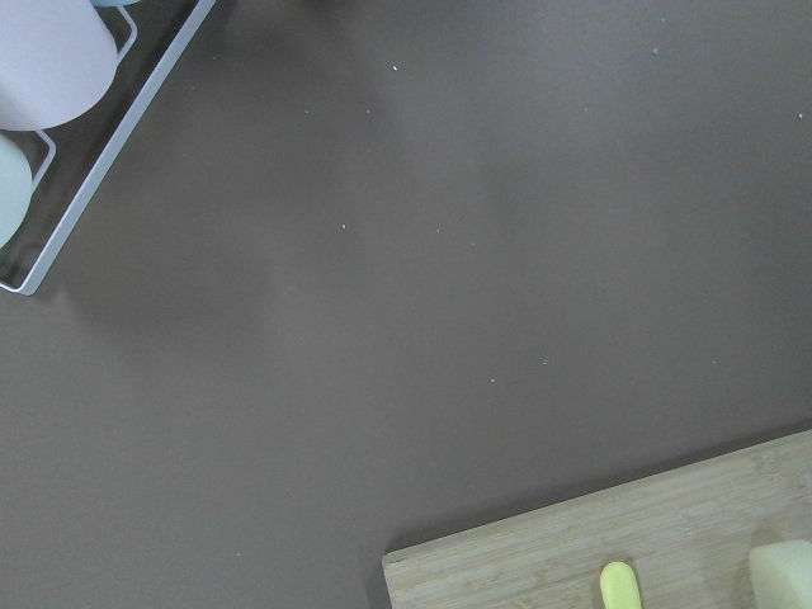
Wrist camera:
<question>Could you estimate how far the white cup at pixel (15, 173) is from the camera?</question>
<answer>265 mm</answer>
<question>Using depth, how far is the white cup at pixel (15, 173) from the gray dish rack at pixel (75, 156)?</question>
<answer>98 mm</answer>
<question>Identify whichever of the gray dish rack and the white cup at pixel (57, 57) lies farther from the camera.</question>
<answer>The gray dish rack</answer>
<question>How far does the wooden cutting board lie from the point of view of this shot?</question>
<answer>355 mm</answer>
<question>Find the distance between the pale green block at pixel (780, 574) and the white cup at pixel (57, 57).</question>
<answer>451 mm</answer>
